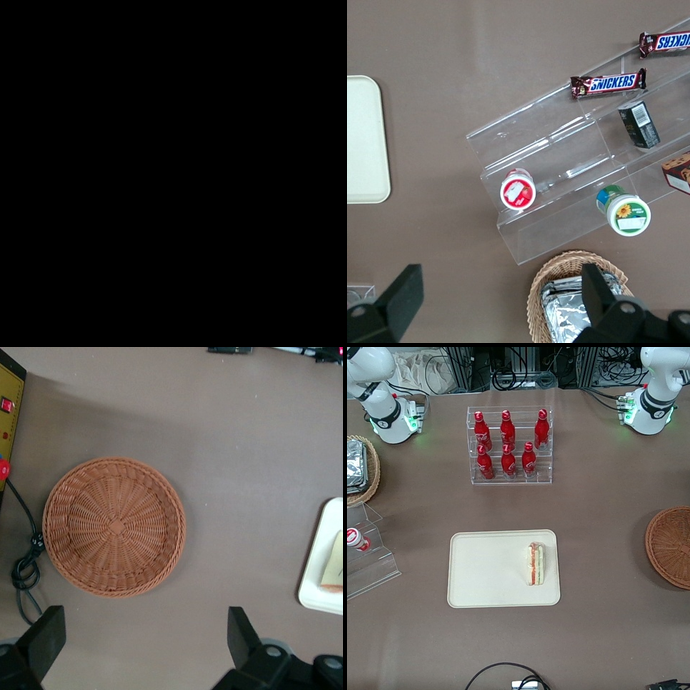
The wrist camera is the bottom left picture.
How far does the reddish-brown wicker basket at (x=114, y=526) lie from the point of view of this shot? roughly 23.7 inches
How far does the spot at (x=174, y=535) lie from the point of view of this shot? roughly 23.0 inches
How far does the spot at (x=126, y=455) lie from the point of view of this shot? roughly 23.7 inches
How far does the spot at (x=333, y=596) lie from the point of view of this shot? roughly 25.7 inches
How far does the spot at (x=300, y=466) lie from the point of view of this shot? roughly 24.3 inches
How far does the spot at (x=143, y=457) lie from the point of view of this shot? roughly 23.7 inches
